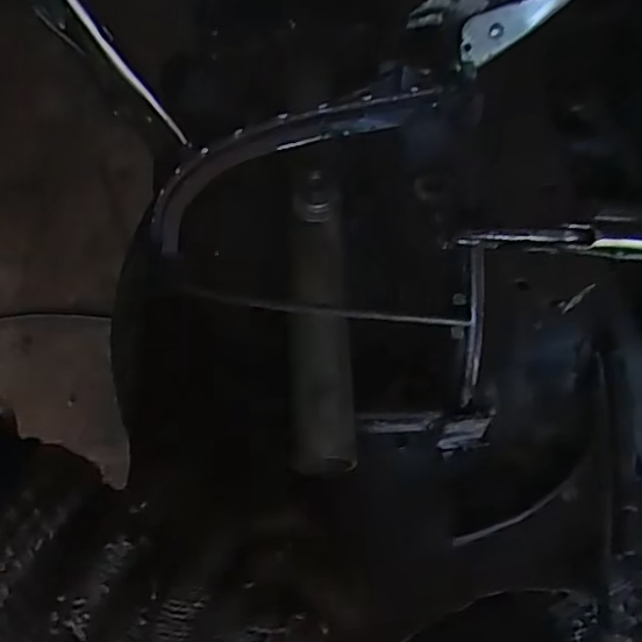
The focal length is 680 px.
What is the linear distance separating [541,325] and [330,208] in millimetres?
146

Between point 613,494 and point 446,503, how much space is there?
8.5cm

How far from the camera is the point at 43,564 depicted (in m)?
0.258

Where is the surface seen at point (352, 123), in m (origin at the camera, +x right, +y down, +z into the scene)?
(0.016, -0.099, 0.338)

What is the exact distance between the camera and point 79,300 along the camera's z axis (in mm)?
1458

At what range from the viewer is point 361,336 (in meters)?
0.394

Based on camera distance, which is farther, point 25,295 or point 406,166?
point 25,295

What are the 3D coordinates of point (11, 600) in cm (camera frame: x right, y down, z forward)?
(-11.6, 10.5, 25.3)

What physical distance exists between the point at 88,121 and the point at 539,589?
1.627 m

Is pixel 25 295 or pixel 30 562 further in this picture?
pixel 25 295

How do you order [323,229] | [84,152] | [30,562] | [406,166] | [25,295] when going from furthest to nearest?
[84,152] → [25,295] → [406,166] → [323,229] → [30,562]

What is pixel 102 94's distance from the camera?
62.91 inches

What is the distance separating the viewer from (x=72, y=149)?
1.750 m

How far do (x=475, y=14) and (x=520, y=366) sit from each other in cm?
20.3

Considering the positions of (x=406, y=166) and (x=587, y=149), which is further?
(x=587, y=149)

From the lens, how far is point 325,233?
0.384 metres

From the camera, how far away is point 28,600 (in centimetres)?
25.2

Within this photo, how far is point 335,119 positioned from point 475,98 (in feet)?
0.227

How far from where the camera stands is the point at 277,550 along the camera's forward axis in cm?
27.7

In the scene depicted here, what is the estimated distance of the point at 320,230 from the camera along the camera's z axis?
38.5cm

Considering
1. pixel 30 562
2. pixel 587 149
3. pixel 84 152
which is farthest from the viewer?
pixel 84 152

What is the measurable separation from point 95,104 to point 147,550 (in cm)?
157.7

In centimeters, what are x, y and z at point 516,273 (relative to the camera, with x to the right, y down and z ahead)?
(12.3, -2.9, 42.3)
